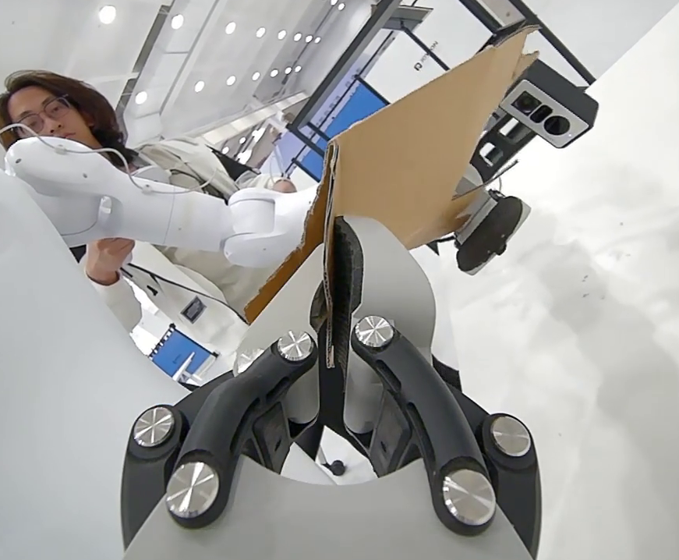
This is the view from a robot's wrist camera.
Comparing the point at (283, 331) with the point at (112, 46), the object at greater depth is the point at (112, 46).
The point at (8, 340) lies at roughly 11.3 inches from the camera.
The estimated distance from the point at (61, 535) to the point at (153, 471) is 12.2 inches.
The point at (81, 35) appears at a camera distance of 118.4 inches.
In the real scene, the point at (283, 331) and the point at (112, 46) are separated by 177.2 inches, point to point.
For the point at (669, 420) versus the point at (153, 471), the deeper object is the point at (669, 420).
